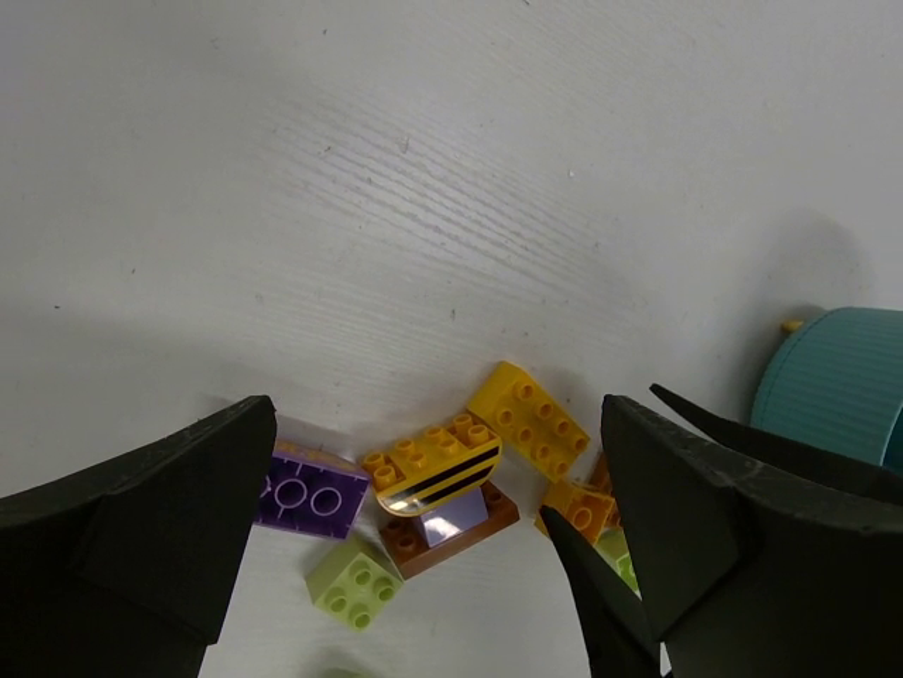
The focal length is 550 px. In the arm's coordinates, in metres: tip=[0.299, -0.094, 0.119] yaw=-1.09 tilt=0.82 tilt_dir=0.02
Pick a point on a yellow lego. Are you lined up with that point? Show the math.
Yellow lego: at (512, 403)
Where the gripper would land if lowered straight down: (338, 344)
Offset right in the picture ≈ 0.081 m
Offset up in the picture ≈ -0.032 m
Picture right, in the arm's axes = (cos(yaw), sin(yaw)) = (cos(-1.09), sin(-1.09)) = (0.462, -0.887)
Picture up, in the arm's axes = (-sin(yaw), cos(yaw)) = (0.887, 0.462)
Move = offset right · picture right + offset up · picture up = 0.081 · (0.462, -0.887) + (-0.032) · (0.887, 0.462) = (0.009, -0.087) m
Target = tip + move = (0.299, -0.094) + (0.009, -0.087) = (0.308, -0.181) m
Distance to move = √(0.009² + (-0.087)²) = 0.087 m
Lined up (within 0.02 m)? 0.087 ≥ 0.02, so no
